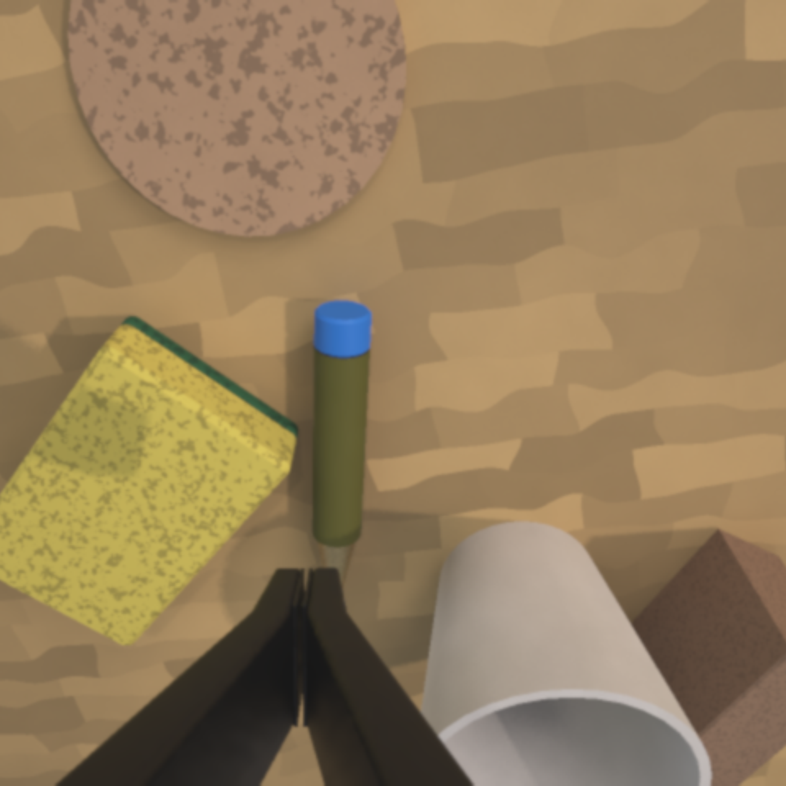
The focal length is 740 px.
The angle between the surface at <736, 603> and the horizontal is 90 deg.
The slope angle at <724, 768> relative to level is 0 deg.
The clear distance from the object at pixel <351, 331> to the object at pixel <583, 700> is 33 mm.
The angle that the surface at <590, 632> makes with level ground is 81 deg.
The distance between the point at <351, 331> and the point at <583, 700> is 158 mm.
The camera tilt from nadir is 28 deg.
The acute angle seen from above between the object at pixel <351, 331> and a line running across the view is 87 deg.
